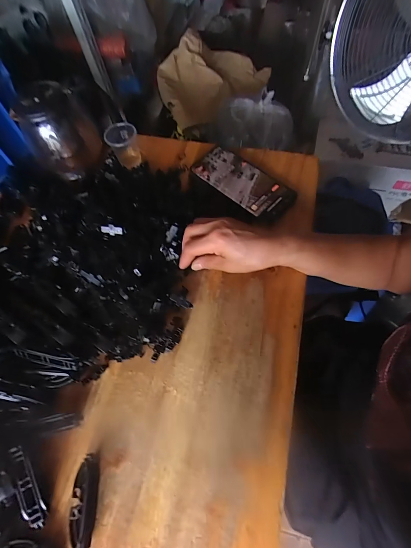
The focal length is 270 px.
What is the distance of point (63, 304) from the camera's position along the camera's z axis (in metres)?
0.338

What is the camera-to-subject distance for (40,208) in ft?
1.358

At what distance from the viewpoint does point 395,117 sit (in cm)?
73.6

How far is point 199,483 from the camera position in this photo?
10.53 inches

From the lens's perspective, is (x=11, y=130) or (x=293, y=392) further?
(x=11, y=130)

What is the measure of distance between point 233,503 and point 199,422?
0.080 m

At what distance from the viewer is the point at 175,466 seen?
0.907 feet

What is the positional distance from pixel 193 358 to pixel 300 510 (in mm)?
237

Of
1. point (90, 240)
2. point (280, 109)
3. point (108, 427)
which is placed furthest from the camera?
point (280, 109)

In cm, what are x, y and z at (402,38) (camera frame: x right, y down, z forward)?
(43.5, -51.6, 62.5)

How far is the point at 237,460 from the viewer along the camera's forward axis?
27.4 cm

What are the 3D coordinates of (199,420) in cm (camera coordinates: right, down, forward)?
(-0.6, 16.4, 29.4)

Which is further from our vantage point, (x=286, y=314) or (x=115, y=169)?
(x=115, y=169)

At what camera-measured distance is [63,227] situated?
386 mm

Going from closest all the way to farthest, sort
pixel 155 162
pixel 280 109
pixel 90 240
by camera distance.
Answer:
pixel 90 240 → pixel 155 162 → pixel 280 109

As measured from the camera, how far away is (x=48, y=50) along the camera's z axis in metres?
0.837

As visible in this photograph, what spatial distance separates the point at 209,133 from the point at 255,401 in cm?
77.1

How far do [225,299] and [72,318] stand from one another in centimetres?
19.1

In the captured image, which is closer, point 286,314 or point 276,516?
point 276,516

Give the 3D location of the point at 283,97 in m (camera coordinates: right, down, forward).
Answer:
(0.255, -0.566, 0.913)

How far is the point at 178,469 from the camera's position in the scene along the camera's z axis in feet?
0.903

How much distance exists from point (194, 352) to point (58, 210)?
0.903 feet

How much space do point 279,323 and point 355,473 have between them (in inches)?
8.40
